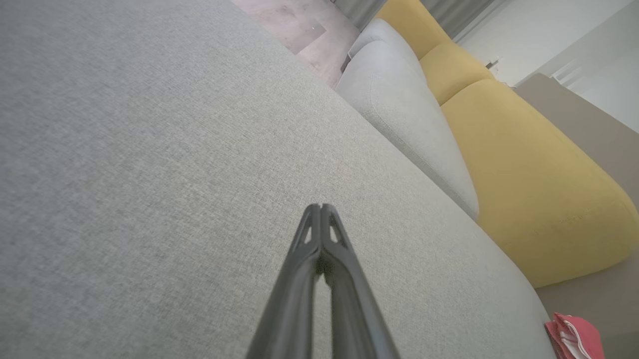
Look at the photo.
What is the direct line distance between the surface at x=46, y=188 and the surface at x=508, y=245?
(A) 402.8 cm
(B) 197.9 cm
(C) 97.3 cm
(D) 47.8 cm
(C) 97.3 cm
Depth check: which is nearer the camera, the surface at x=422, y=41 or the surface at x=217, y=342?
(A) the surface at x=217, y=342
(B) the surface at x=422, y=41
(A) the surface at x=217, y=342
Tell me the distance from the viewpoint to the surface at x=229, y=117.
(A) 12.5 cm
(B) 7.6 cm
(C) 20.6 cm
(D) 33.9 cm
(C) 20.6 cm
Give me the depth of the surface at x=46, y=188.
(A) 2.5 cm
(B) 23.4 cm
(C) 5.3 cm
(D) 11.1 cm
(D) 11.1 cm
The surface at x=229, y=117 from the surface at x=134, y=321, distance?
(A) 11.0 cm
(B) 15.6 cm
(B) 15.6 cm
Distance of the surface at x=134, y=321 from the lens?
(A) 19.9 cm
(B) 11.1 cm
(B) 11.1 cm
